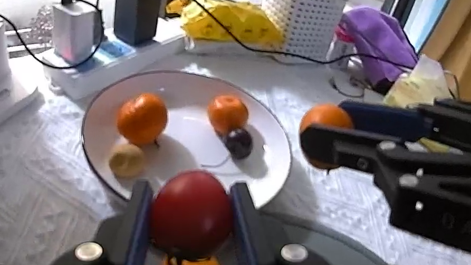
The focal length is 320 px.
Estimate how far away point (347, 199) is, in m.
0.269
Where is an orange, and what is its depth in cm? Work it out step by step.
Location: (142, 117)
Endpoints: (125, 138), (160, 98)
Apparent span = √((160 - 125)² + (138 - 98)²) = 53 px
Actual span ≈ 4.3 cm
Distance = focal length × actual span / apparent span = 320 × 4.3 / 53 = 26.0 cm
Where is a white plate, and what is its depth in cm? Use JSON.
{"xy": [189, 143], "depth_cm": 28.7}
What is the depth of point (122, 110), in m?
0.260
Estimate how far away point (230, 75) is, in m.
0.405
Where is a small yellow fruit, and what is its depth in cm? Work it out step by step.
Location: (125, 158)
Endpoints: (108, 160), (144, 160)
Apparent span = 144 - 108 = 36 px
Actual span ≈ 2.8 cm
Distance = focal length × actual span / apparent span = 320 × 2.8 / 36 = 24.9 cm
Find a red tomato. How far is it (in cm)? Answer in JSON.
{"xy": [192, 208], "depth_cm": 10.4}
